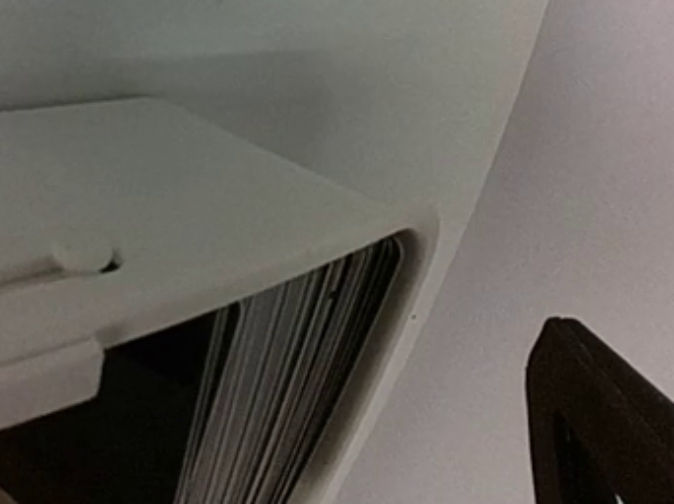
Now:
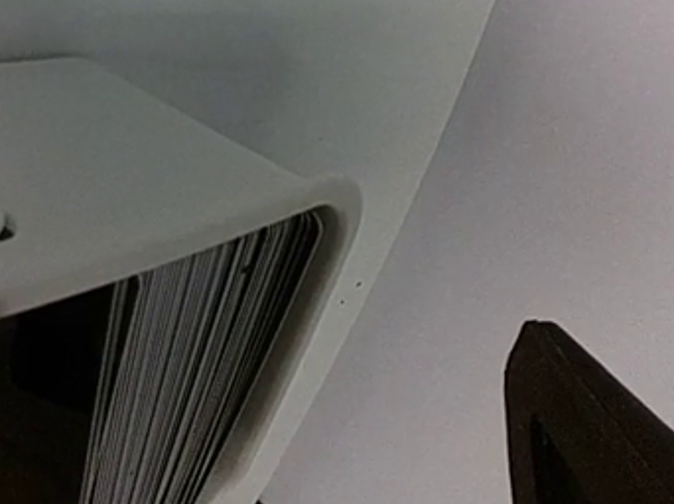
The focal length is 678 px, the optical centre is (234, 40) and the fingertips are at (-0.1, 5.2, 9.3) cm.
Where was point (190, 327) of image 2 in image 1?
[281, 350]
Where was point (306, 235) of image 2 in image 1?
[388, 259]
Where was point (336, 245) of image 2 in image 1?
[414, 267]
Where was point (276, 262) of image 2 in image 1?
[360, 286]
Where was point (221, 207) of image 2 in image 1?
[314, 235]
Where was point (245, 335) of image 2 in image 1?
[330, 357]
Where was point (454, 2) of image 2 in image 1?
[500, 34]
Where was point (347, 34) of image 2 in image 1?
[400, 67]
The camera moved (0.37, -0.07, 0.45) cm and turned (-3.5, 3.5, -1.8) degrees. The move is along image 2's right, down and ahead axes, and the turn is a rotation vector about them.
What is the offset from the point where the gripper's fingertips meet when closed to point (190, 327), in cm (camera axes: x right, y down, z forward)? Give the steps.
Match in image 1: (281, 350)
Lens distortion: too large to triangulate
Depth ~ 9.2 cm
Right of the camera ~ -0.6 cm
Down from the camera ~ 4.1 cm
Offset = (right, down, depth) - fingertips = (-0.6, 4.1, 9.2) - (-0.1, 5.2, 9.3) = (-0.5, -1.1, -0.1) cm
Between the fingers? maybe
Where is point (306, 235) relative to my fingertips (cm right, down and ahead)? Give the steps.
Match in image 1: (388, 259)
Lens distortion: too large to triangulate
Depth ~ 10.2 cm
Right of the camera = (x - centre x) * depth / focal length = (306 - 234) * 10.2 / 678 = 1.1 cm
Down from the camera = (y - centre y) * depth / focal length = (235 - 40) * 10.2 / 678 = 2.9 cm
Offset = (right, down, depth) - fingertips = (1.1, 2.9, 10.2) - (-0.1, 5.2, 9.3) = (1.2, -2.3, 0.9) cm
Between the fingers? no
